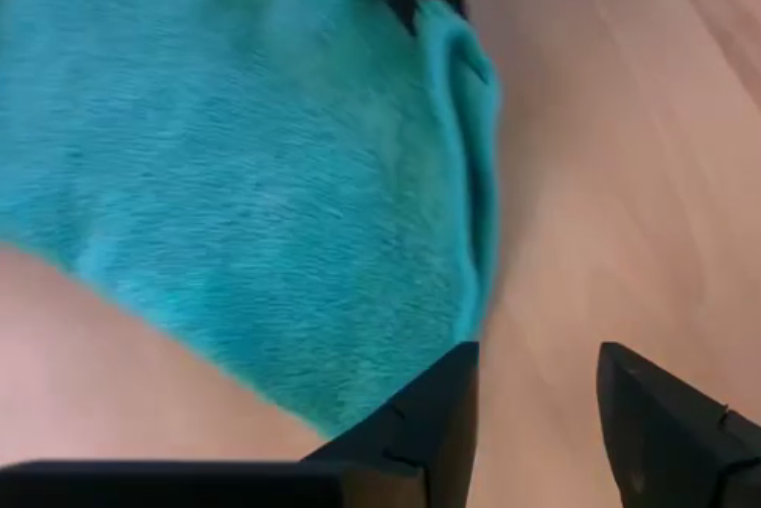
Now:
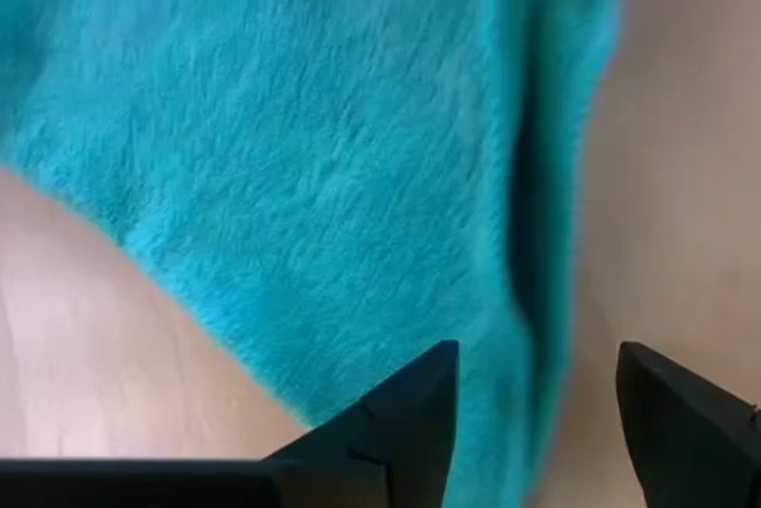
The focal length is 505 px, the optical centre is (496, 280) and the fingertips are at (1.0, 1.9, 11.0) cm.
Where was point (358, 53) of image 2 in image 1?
[286, 98]
